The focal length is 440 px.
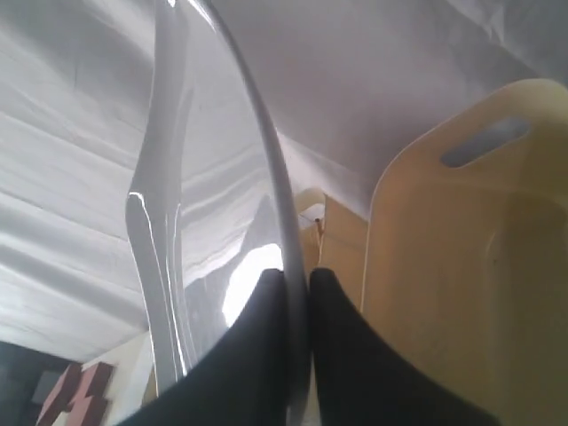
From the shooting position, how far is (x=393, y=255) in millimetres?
393

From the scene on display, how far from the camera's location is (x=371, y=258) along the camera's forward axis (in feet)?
1.224

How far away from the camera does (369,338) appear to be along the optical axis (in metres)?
0.079

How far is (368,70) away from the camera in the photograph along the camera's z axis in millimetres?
460

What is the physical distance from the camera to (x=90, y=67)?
52.1cm

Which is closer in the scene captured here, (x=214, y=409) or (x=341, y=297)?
(x=214, y=409)

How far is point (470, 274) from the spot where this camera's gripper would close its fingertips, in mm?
355

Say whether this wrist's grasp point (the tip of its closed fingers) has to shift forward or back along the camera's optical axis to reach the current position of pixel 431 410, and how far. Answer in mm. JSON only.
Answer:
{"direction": "back", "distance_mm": 58}

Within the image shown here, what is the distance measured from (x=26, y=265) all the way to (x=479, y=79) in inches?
40.27

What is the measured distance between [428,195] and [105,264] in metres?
0.800

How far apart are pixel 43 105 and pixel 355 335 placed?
0.619 meters

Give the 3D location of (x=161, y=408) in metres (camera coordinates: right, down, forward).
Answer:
(-0.017, 0.030, 0.061)

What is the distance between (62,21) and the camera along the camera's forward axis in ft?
1.564

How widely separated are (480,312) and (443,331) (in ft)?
0.161

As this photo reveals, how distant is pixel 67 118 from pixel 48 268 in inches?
22.33

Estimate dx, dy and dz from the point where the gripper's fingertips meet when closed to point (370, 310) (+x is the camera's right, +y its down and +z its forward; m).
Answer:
(0.071, 0.061, 0.232)

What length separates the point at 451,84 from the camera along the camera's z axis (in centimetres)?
45.7

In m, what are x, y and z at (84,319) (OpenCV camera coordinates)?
(-0.551, 0.345, 1.228)

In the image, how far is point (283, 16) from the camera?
425 millimetres

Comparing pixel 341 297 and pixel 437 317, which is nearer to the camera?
pixel 341 297

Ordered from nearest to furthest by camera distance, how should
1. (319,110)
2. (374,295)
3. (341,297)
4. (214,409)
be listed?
(214,409) < (341,297) < (374,295) < (319,110)

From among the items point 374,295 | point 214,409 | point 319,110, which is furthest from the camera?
point 319,110

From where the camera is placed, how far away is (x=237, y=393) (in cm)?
6.6

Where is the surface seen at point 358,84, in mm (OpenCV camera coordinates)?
(83, -120, 478)

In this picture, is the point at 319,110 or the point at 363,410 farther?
the point at 319,110

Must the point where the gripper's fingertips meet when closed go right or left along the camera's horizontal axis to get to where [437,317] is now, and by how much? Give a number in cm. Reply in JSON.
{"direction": "right", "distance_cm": 13.7}
